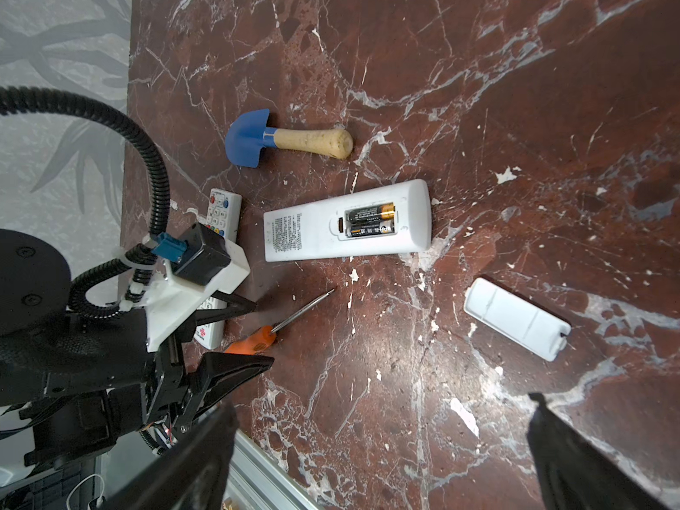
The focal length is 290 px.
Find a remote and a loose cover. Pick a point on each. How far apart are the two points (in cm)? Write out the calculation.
Remote: at (315, 233), depth ≈ 26.1 cm
Loose cover: at (515, 318), depth ≈ 18.9 cm
Gap in the image plane ≈ 15.4 cm
Depth gap = 26.1 - 18.9 = 7.2 cm
Straight-line distance = √(gap in the image plane² + depth gap²) = √(15.4² + 7.2²) = 17.0 cm
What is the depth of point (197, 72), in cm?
41.2
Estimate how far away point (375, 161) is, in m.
0.250
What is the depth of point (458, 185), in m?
0.211
